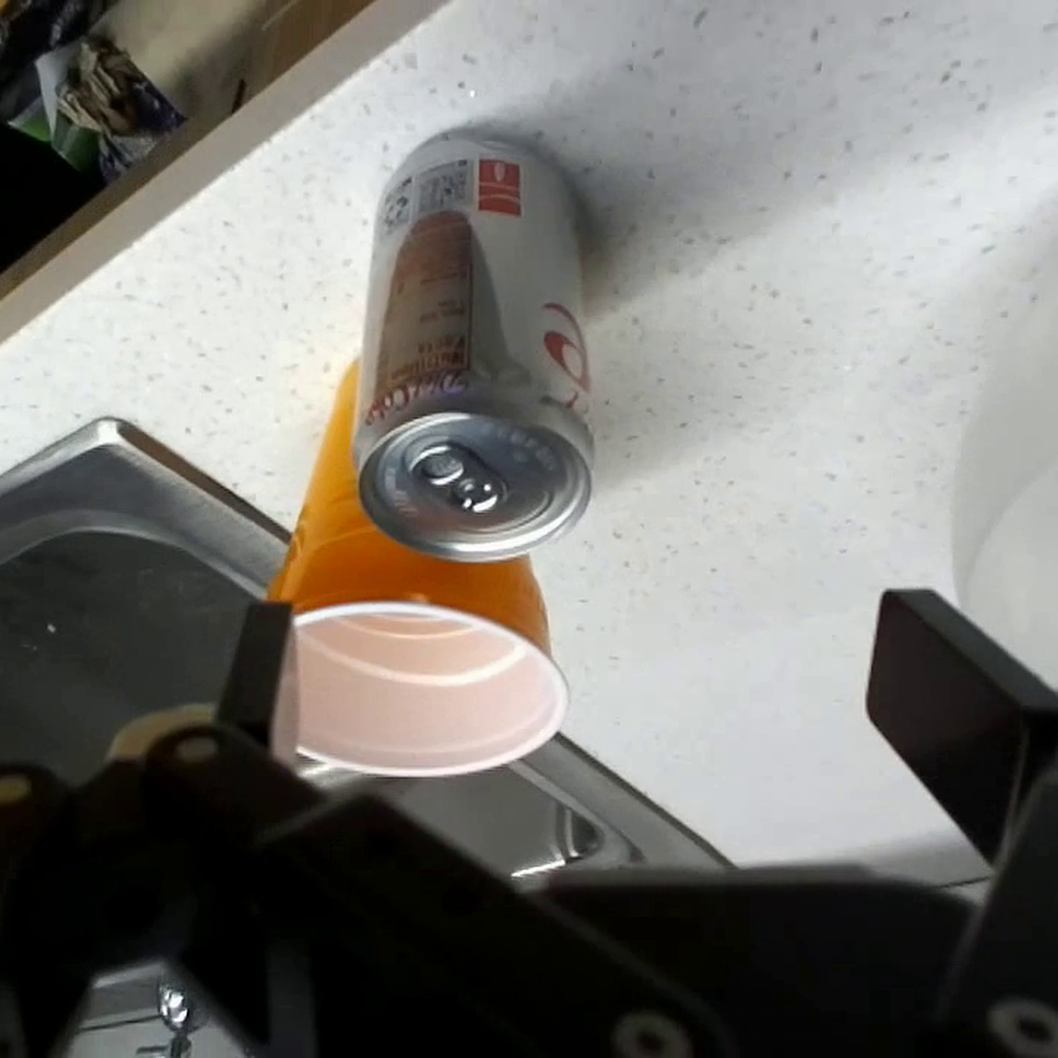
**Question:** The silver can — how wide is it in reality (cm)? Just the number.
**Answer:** 5.3

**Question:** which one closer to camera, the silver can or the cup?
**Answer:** silver can

